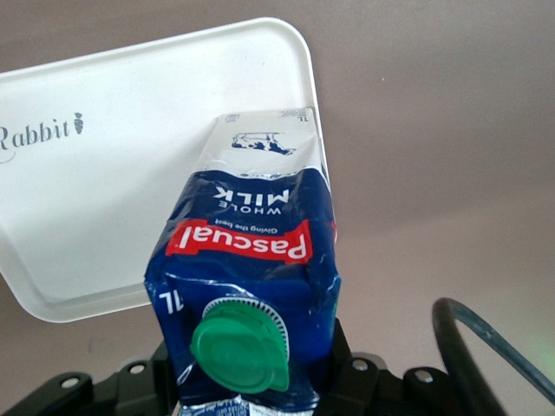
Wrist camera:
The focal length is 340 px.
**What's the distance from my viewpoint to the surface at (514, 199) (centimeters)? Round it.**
Approx. 34 centimeters

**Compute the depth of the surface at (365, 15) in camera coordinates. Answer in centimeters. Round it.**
Approx. 27 centimeters

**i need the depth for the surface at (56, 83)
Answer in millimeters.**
Approx. 259 millimeters

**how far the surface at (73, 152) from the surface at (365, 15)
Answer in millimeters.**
Approx. 265 millimeters

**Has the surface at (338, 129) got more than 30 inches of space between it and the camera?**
No

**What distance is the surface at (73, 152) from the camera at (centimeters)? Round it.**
Approx. 28 centimeters

